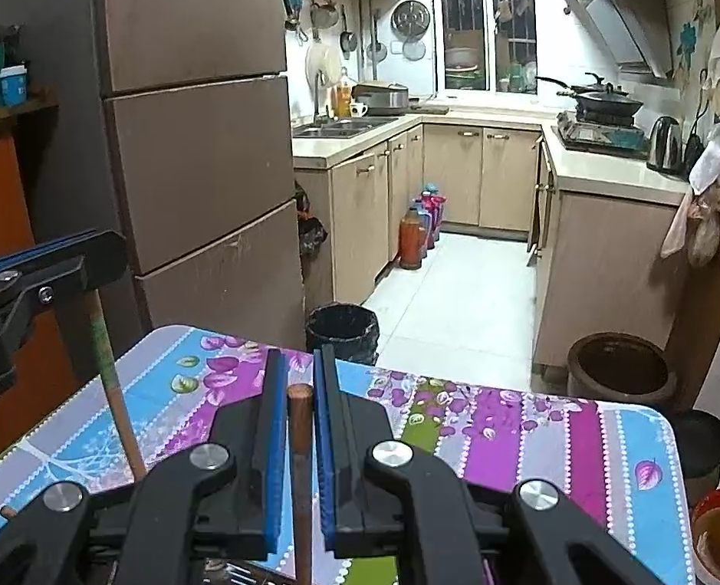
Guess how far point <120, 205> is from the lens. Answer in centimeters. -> 77.2
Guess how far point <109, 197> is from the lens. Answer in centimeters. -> 77.8
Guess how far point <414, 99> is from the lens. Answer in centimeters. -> 309.2
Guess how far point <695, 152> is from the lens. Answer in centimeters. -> 127.8
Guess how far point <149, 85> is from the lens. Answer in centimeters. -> 72.9
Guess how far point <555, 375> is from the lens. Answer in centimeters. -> 175.2
